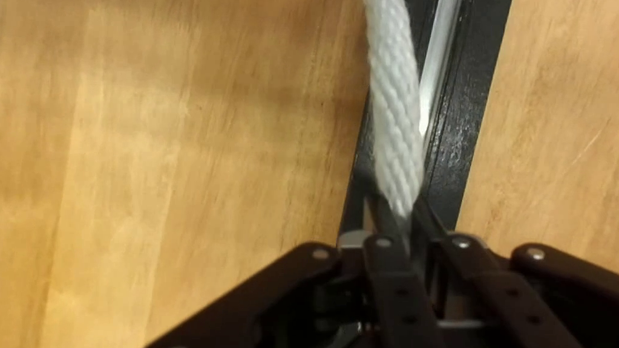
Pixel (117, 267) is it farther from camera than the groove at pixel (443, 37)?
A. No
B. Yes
B
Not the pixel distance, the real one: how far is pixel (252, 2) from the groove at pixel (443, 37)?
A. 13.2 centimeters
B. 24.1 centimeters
A
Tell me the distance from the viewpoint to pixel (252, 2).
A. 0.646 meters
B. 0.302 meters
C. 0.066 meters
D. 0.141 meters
B
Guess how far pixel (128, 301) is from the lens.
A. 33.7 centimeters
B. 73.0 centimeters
A
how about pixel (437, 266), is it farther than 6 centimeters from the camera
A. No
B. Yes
B
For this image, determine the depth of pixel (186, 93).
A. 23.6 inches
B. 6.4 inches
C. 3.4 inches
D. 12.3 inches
D
